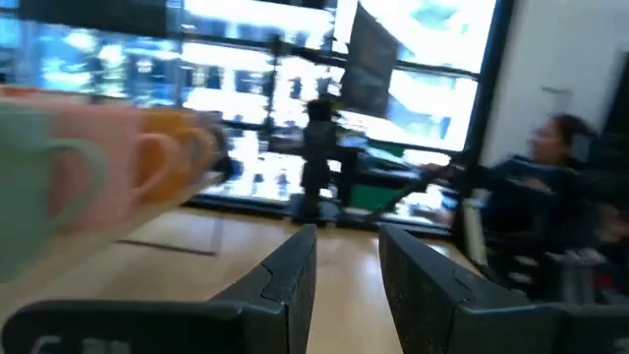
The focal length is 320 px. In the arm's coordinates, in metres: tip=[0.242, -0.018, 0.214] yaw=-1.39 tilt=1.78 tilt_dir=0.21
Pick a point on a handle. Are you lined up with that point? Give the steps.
Handle: at (80, 147)
Spot straight below the gripper: below the picture
Offset right in the picture ~ -0.188 m
Offset up in the picture ~ 0.127 m
Picture right, in the arm's axes = (cos(yaw), sin(yaw)) = (cos(-1.39), sin(-1.39)) = (0.180, -0.984)
Picture up, in the arm's axes = (-sin(yaw), cos(yaw)) = (0.984, 0.180)
Move = offset right * picture right + offset up * picture up = -0.188 * (0.180, -0.984) + 0.127 * (0.984, 0.180) = (0.091, 0.208) m
Target = tip + move = (0.242, -0.018) + (0.091, 0.208) = (0.333, 0.190) m
Length of the move = sqrt(0.091**2 + 0.208**2) = 0.227 m
Lined up (within 0.02 m)? 0.227 >= 0.02, so no
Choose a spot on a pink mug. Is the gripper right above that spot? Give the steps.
Pink mug: at (105, 124)
Spot straight below the gripper: below the picture
Offset right in the picture ~ -0.179 m
Offset up in the picture ~ 0.142 m
Picture right, in the arm's axes = (cos(yaw), sin(yaw)) = (cos(-1.39), sin(-1.39)) = (0.180, -0.984)
Picture up, in the arm's axes = (-sin(yaw), cos(yaw)) = (0.984, 0.180)
Move = offset right * picture right + offset up * picture up = -0.179 * (0.180, -0.984) + 0.142 * (0.984, 0.180) = (0.108, 0.202) m
Target = tip + move = (0.242, -0.018) + (0.108, 0.202) = (0.350, 0.184) m
Length of the move = sqrt(0.108**2 + 0.202**2) = 0.229 m
Lined up (within 0.02 m)? 0.229 >= 0.02, so no
